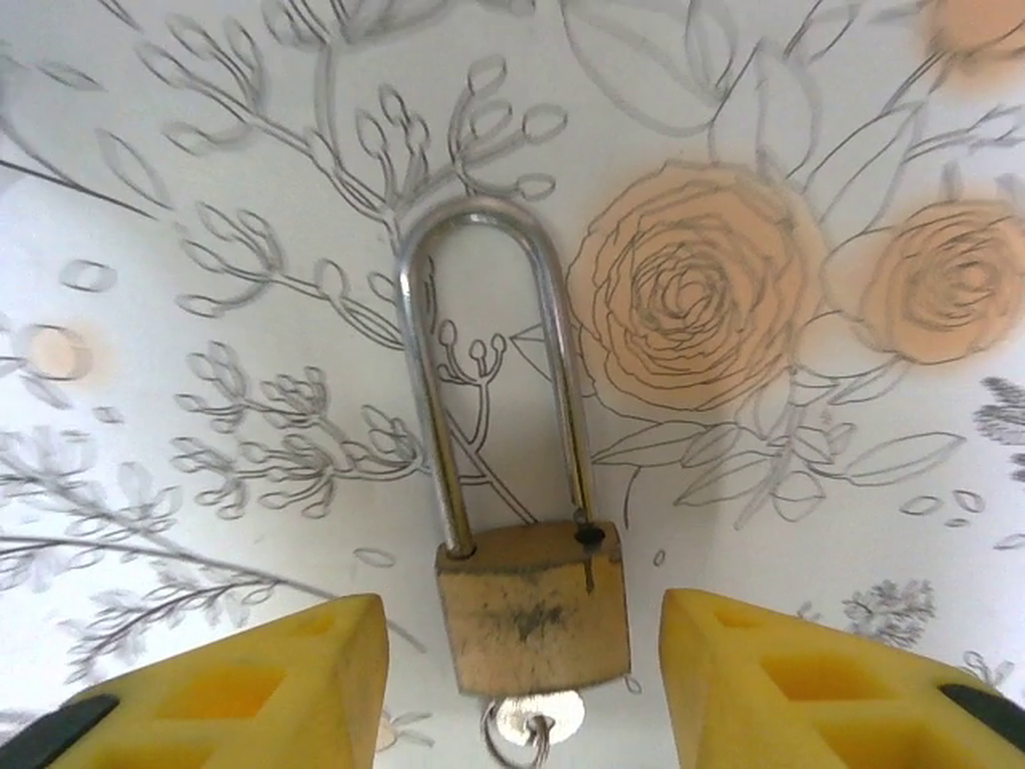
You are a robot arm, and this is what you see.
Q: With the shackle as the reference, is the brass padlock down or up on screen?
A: down
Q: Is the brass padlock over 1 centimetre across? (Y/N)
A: Y
